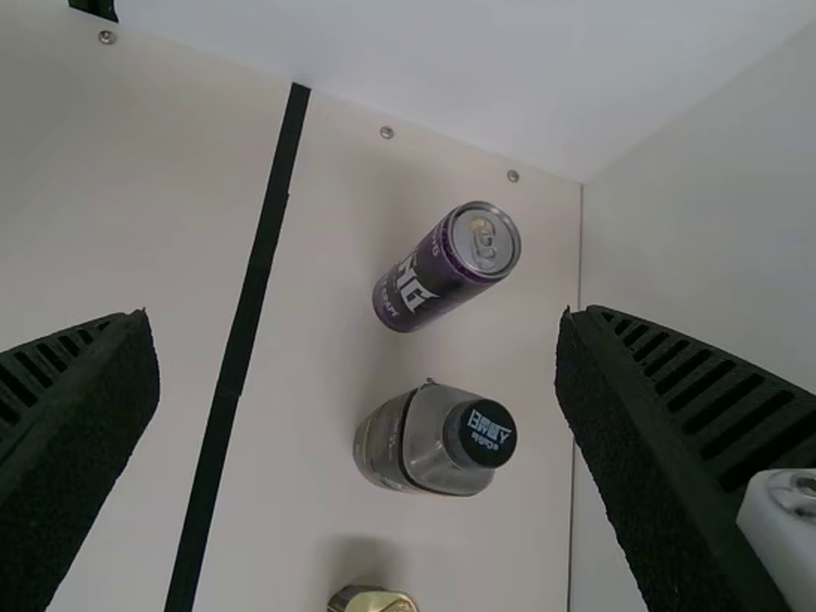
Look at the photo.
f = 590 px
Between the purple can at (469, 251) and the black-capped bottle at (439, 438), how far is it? 11.9 cm
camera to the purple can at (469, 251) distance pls 38.0 cm
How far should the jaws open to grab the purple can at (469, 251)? 5.1 cm
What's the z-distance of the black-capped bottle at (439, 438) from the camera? 34.1 cm
